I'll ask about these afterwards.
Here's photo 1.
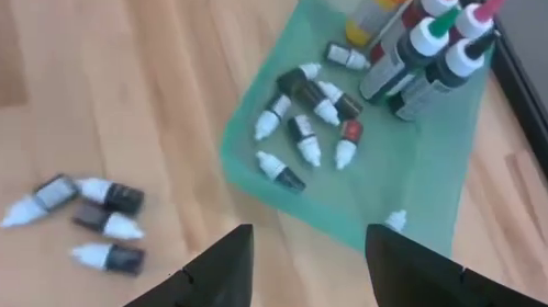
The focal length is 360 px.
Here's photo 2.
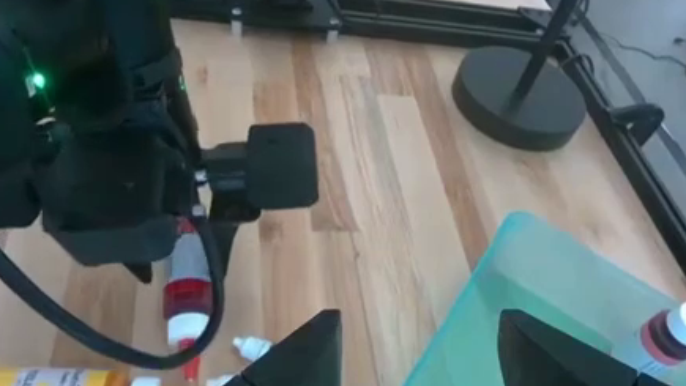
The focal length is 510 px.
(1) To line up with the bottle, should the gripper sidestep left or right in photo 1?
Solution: right
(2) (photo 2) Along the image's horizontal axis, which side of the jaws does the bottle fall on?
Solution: right
